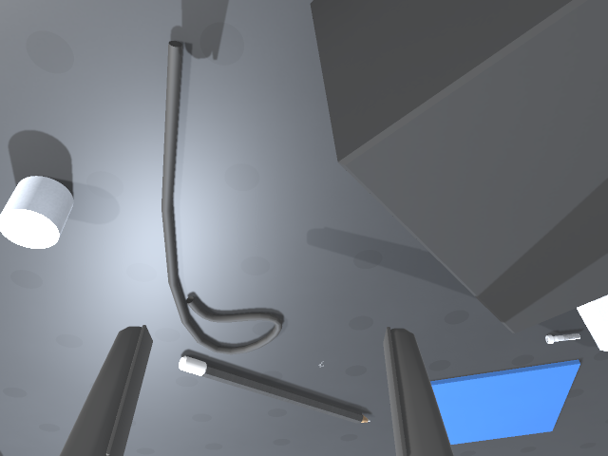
Question: From where this photo was taken, how far away is the tile near 503,402?
Answer: 12.1 inches

Question: Give me the depth of the bolt near 561,337.
Answer: 10.0 inches

Question: Is the cap near 36,212 out past 10 inches from the camera?
Answer: no

Question: Let me know how far beyond point 218,28 point 304,306 sits along the viewing direction.
Answer: 3.7 inches

